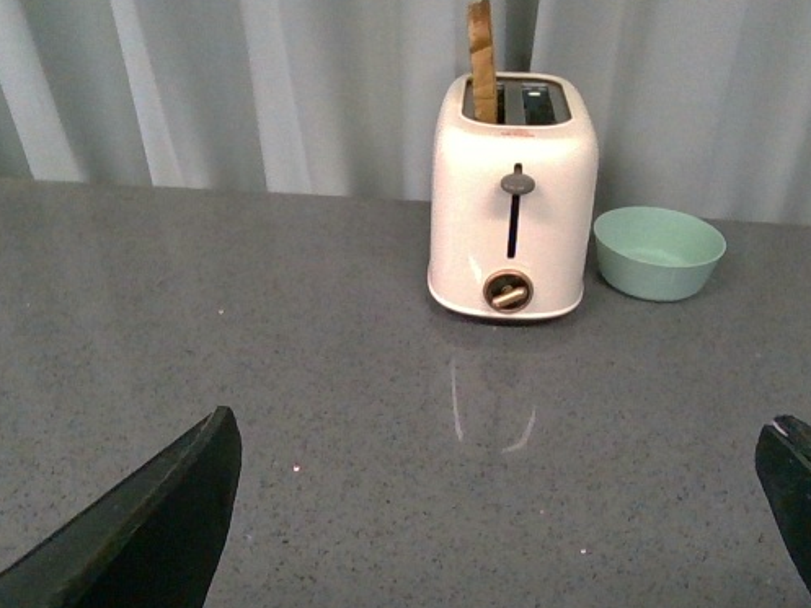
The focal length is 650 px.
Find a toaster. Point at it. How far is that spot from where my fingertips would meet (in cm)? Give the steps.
Where the fingertips would meet: at (492, 434), depth ≈ 10.2 cm
Toaster: at (513, 178), depth ≈ 46.2 cm
Ahead = object depth − fingertip depth = 46.2 − 10.2 = 36.0 cm
Right of the fingertips ≈ 4.6 cm
Down from the fingertips ≈ -10.6 cm
Total distance = √(ahead² + right² + down²) = √(36.0² + 4.6² + (-10.6)²) = 37.8 cm
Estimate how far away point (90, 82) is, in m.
0.761
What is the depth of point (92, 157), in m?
0.813
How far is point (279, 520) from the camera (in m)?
0.383
